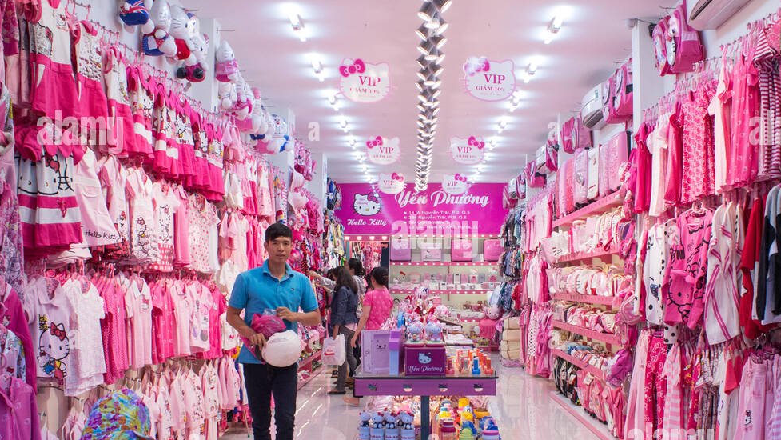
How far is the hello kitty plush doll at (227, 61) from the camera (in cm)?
606.6
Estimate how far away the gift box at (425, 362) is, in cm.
298.6
